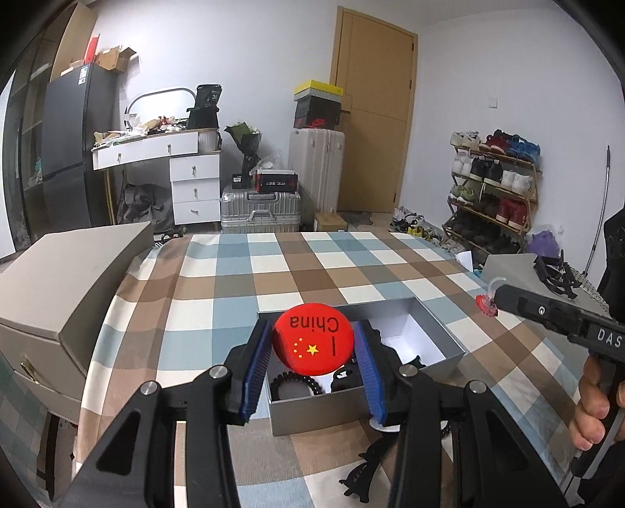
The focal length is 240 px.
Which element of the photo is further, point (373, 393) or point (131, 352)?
point (131, 352)

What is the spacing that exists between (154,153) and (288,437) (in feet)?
5.327

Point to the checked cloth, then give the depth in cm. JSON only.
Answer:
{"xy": [274, 274], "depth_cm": 40.1}

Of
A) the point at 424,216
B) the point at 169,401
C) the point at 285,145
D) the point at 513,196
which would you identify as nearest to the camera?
the point at 169,401

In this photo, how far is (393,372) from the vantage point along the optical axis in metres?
0.077

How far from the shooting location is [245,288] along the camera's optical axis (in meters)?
0.355

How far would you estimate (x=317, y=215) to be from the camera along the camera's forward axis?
5.202 ft

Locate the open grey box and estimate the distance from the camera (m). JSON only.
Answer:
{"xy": [441, 328], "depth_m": 0.220}

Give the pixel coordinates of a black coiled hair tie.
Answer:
(300,378)

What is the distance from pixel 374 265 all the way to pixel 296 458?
1.234 feet

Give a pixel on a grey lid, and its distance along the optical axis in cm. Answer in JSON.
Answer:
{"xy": [512, 270], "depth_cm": 40.6}

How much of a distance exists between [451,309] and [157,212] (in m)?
1.858

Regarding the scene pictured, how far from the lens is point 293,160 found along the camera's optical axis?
168.9 cm

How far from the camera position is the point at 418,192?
210.6 centimetres

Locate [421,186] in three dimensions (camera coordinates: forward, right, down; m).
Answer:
(2.051, 1.039, -0.772)

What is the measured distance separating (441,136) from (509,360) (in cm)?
210.9

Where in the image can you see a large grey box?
(70, 281)

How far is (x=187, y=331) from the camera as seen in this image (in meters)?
0.258

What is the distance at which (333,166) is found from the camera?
1535 mm

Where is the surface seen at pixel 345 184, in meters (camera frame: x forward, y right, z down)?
(2.151, 0.309, -0.773)

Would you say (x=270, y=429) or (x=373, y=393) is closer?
(x=373, y=393)

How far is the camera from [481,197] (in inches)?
50.25
